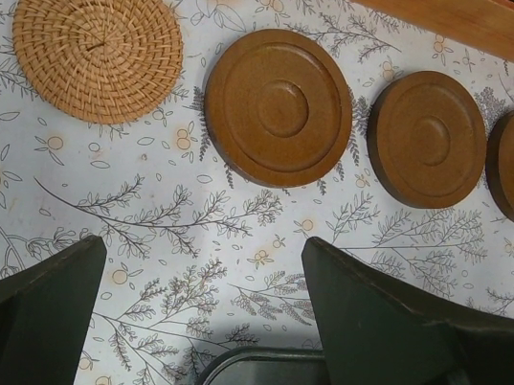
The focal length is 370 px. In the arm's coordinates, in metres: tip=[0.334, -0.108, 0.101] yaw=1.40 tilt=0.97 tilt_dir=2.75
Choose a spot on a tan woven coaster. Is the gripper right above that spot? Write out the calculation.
Tan woven coaster: at (98, 40)
Going straight down, the gripper lands at: (161, 235)
Offset right in the picture: about -0.042 m
Offset up in the picture: about 0.118 m
Picture right, in the arm's axes = (cos(yaw), sin(yaw)) = (cos(1.40), sin(1.40)) = (0.170, 0.985)
Picture up, in the arm's axes = (-sin(yaw), cos(yaw)) = (-0.985, 0.170)
Move = offset right * picture right + offset up * picture up = -0.042 * (0.170, 0.985) + 0.118 * (-0.985, 0.170) = (-0.123, -0.021) m
New position = tip + move = (0.334, -0.108) + (-0.123, -0.021) = (0.211, -0.129) m
Length of the move = sqrt((-0.123)^2 + (-0.021)^2) = 0.125 m
Lined up (within 0.02 m)? 0.125 >= 0.02, so no
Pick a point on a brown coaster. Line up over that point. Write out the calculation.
Brown coaster: at (279, 106)
Going straight down, the gripper lands at: (161, 235)
Offset right in the picture: about 0.080 m
Offset up in the picture: about 0.088 m
Picture right, in the arm's axes = (cos(yaw), sin(yaw)) = (cos(1.40), sin(1.40)) = (0.170, 0.985)
Picture up, in the arm's axes = (-sin(yaw), cos(yaw)) = (-0.985, 0.170)
Move = offset right * picture right + offset up * picture up = 0.080 * (0.170, 0.985) + 0.088 * (-0.985, 0.170) = (-0.073, 0.094) m
New position = tip + move = (0.334, -0.108) + (-0.073, 0.094) = (0.261, -0.014) m
Length of the move = sqrt((-0.073)^2 + 0.094^2) = 0.119 m
Lined up before the move (within 0.02 m)? 0.119 >= 0.02, so no
